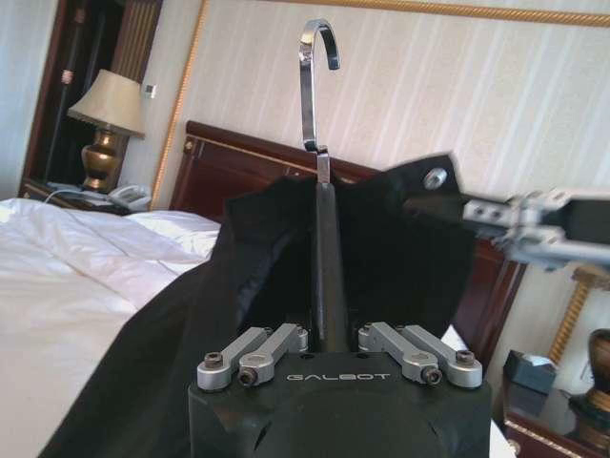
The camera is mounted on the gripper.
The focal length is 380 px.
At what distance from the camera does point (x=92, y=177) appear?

236 cm

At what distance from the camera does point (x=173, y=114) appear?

240 cm

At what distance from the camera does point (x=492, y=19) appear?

162 cm

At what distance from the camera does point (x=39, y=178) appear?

320 cm

